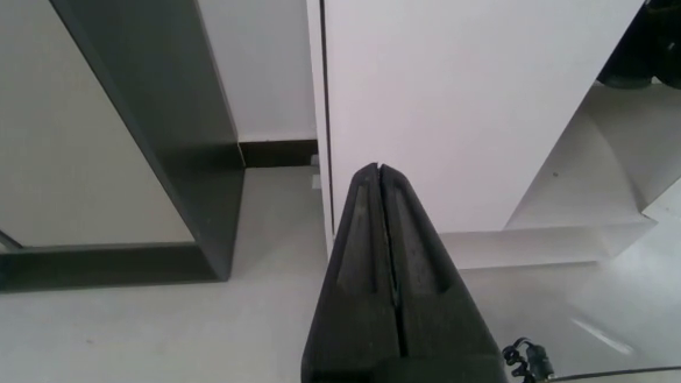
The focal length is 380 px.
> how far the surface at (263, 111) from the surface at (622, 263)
66.6 cm
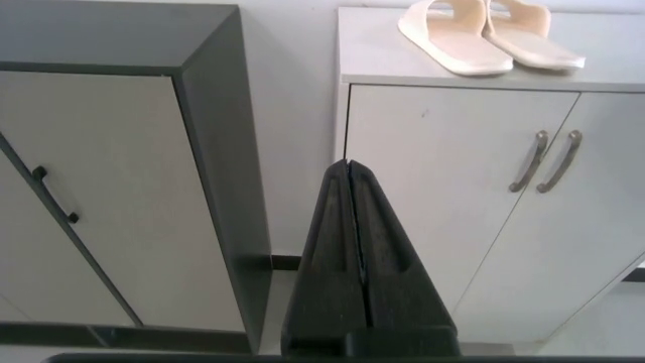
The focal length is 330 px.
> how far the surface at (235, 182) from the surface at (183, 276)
19.5 cm
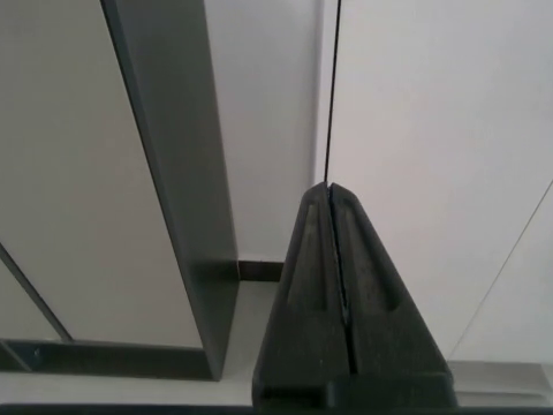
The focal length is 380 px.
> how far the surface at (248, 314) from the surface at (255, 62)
52.6 cm
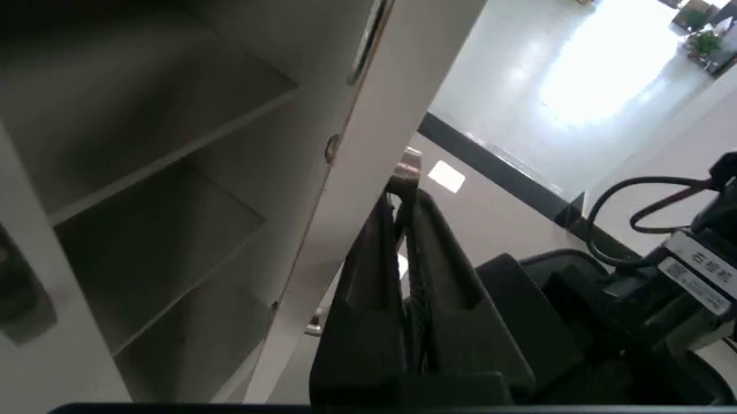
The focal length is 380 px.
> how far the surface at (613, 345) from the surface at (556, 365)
4.9 cm
